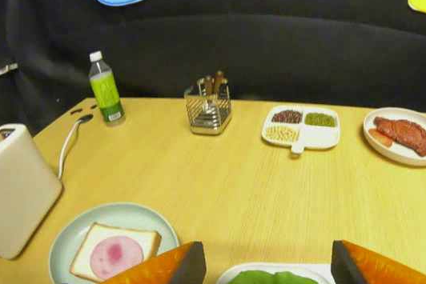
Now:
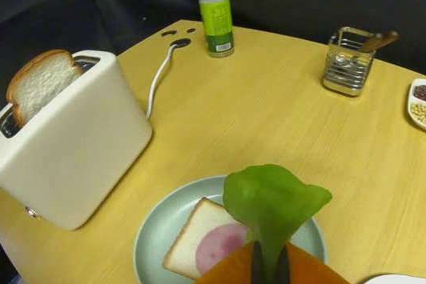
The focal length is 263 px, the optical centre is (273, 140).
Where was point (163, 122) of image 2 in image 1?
[70, 180]
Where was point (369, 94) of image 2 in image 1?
[230, 129]
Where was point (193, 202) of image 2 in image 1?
[87, 227]
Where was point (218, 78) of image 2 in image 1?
[111, 142]
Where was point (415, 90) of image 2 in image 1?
[274, 116]
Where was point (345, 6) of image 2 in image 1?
[209, 60]
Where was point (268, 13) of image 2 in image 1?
[152, 81]
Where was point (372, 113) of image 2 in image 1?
[232, 143]
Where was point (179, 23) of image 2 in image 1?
[84, 102]
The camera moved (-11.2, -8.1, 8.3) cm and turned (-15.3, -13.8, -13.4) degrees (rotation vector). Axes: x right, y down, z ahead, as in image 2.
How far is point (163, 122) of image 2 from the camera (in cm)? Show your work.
In image 1: (70, 180)
Lens distortion: too large to triangulate
Estimated depth ≈ 40.9 cm
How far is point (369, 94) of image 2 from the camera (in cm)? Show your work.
In image 1: (230, 129)
Lens distortion: too large to triangulate
Estimated depth ≈ 46.4 cm
